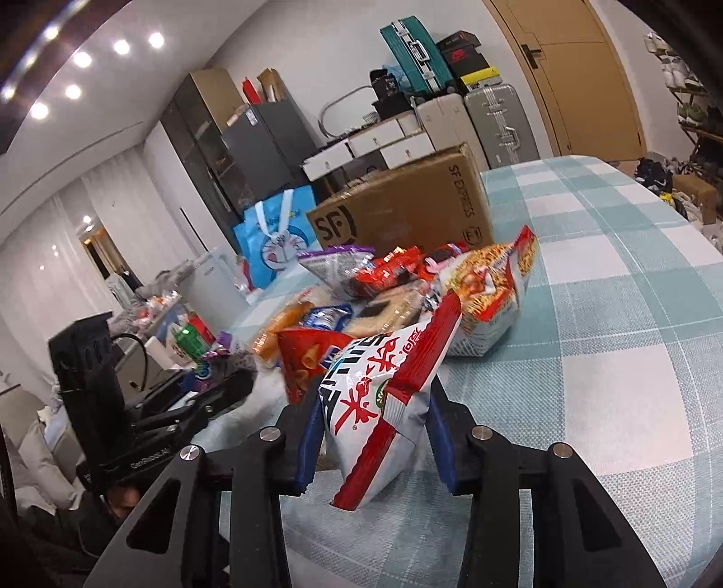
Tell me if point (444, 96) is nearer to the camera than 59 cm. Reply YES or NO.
NO
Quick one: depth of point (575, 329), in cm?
Approximately 16.2 cm.
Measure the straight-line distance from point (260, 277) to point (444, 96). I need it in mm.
Estimated: 1765 mm.
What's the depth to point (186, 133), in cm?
I'd say 218.0 cm.
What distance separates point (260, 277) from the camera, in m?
It's about 0.813 m away.
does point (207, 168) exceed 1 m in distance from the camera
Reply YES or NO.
YES
